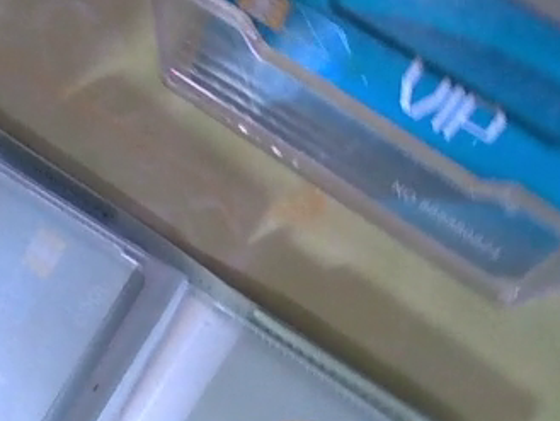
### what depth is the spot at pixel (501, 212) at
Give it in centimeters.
13.9 centimeters

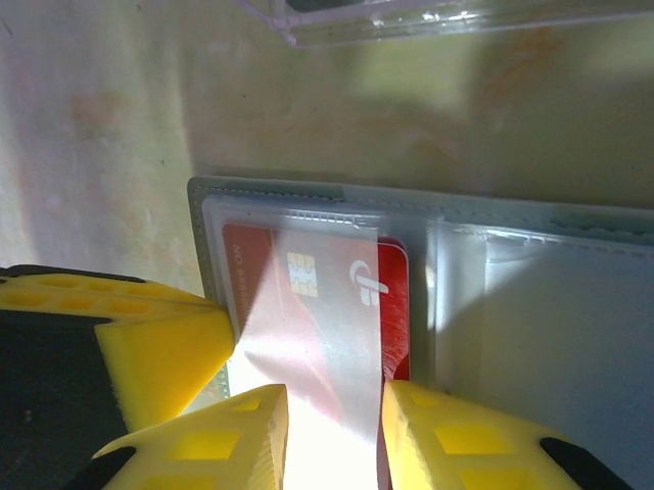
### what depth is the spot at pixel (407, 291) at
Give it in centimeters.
8.2 centimeters

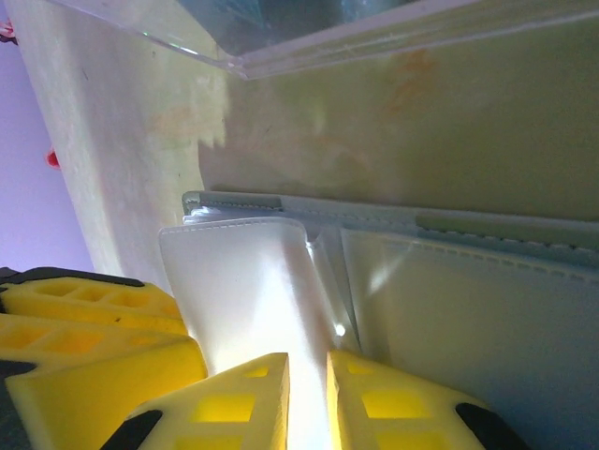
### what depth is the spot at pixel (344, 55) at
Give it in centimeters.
7.0 centimeters

